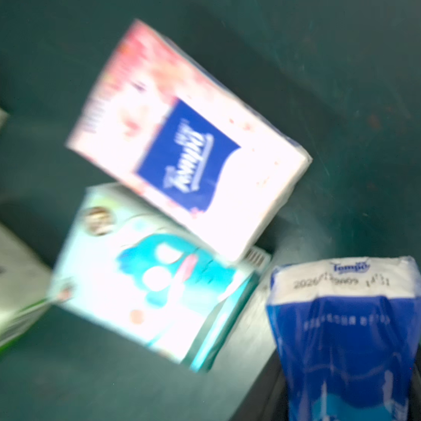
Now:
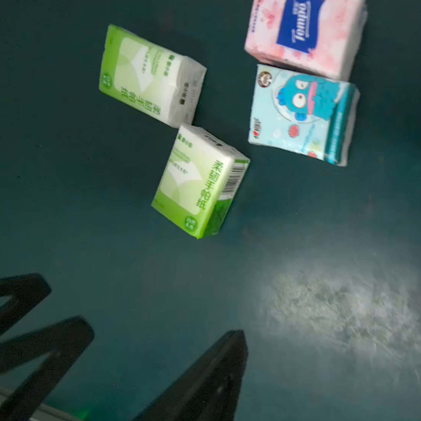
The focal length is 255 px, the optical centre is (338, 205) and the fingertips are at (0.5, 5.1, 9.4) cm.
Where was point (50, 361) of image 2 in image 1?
out of view
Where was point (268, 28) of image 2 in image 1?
[123, 142]
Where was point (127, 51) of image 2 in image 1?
out of view
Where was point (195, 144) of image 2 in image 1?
out of view
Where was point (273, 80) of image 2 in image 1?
[117, 229]
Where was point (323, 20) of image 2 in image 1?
[227, 177]
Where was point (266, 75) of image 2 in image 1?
[103, 215]
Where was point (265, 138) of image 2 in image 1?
[81, 309]
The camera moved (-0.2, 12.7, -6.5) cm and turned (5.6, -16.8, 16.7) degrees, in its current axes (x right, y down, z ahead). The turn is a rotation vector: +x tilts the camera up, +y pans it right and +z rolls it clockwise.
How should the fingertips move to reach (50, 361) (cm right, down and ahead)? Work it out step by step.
In image 1: out of view, so can't triangulate
Depth ≈ 12.2 cm
Right of the camera ≈ -13.8 cm
Down from the camera ≈ 7.0 cm
Offset = (right, down, depth) − fingertips = (-13.8, 7.0, 12.2) − (0.5, 5.1, 9.4) = (-14.3, 1.9, 2.8) cm
Between the fingers? no
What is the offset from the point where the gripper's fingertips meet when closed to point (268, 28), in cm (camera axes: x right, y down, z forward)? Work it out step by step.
In image 1: (123, 142)
Lens distortion: small
With the camera's turn undone = (123, 142) rotated by (-5.6, 16.8, -16.7) degrees = (225, 219)
Shift in y = 219 − 28 = 191 px
Pixels from centre = 219 − 205 = 14 px
Depth = (focal length × move down − pixels from centre × move ahead) ÷ shift = (255 × 12.7 − 14 × (-6.5)) ÷ 191 = (3238.5 − (-91)) ÷ 191 = 3329.5 ÷ 191 = 17.4 cm
Right of the camera ≈ -4.8 cm
Down from the camera ≈ -11.2 cm
Offset = (right, down, depth) − fingertips = (-4.8, -11.2, 17.4) − (0.5, 5.1, 9.4) = (-5.3, -16.3, 8.0) cm
Between the fingers? no
